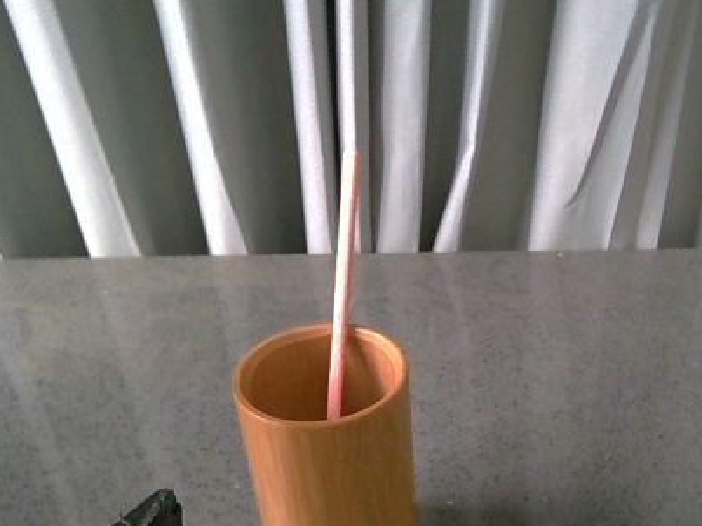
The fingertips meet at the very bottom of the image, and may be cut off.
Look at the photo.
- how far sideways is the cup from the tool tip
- 0.043 metres left
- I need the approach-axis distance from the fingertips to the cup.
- 0.158 metres
